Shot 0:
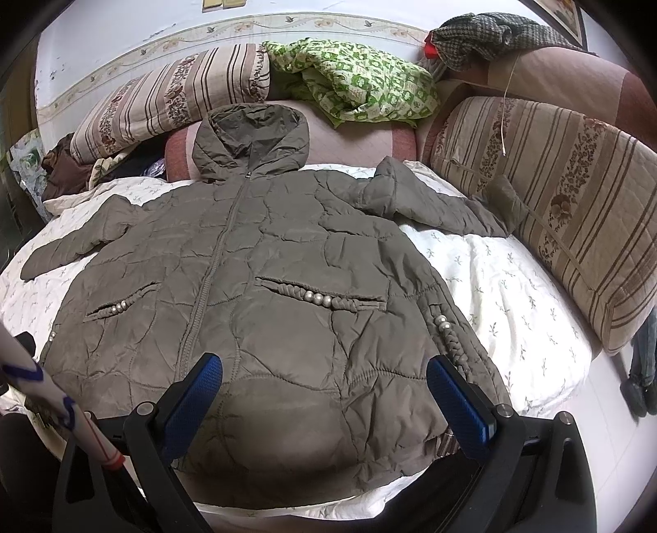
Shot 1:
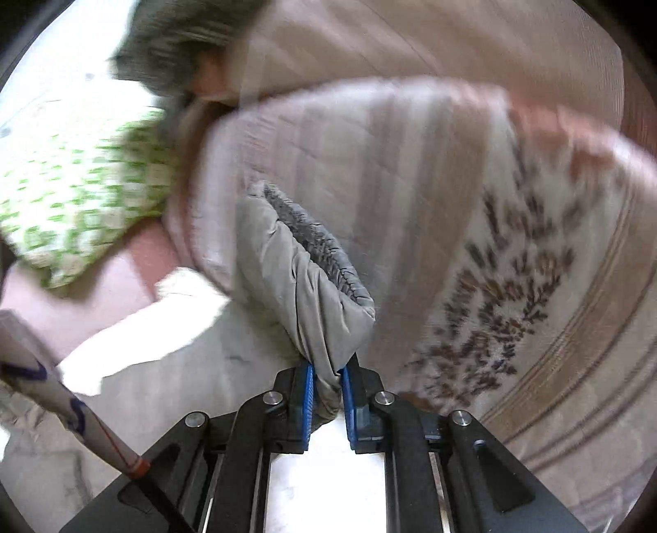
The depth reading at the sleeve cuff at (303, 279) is 10.3 cm.
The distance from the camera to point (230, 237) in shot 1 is 35.3 cm.
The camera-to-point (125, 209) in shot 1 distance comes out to 34.6 cm.
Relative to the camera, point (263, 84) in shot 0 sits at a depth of 54.1 cm.
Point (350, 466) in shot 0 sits 14.7 cm from the camera.
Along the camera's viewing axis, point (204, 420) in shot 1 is 6.3 cm out.
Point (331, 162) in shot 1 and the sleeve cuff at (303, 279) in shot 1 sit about 14.3 cm from each other.
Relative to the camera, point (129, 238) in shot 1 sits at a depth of 41.2 cm.
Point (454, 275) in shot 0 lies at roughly 31.6 cm from the camera.
